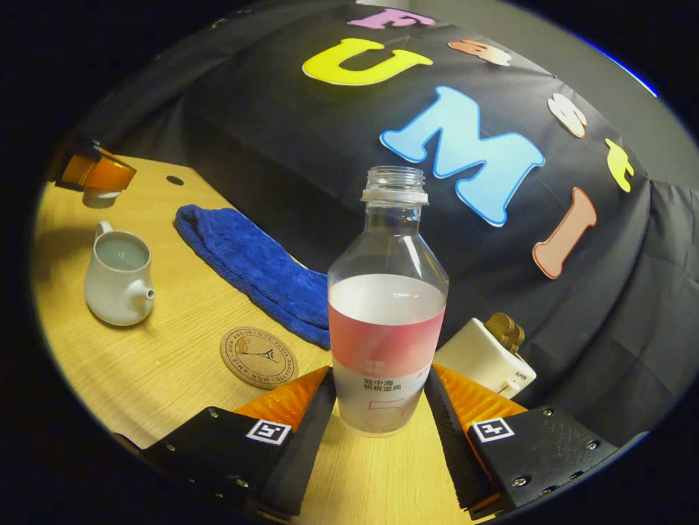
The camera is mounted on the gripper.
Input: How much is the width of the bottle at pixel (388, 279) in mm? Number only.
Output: 50
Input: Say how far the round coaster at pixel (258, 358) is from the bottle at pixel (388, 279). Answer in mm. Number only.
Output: 195
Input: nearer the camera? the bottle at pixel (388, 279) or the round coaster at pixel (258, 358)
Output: bottle
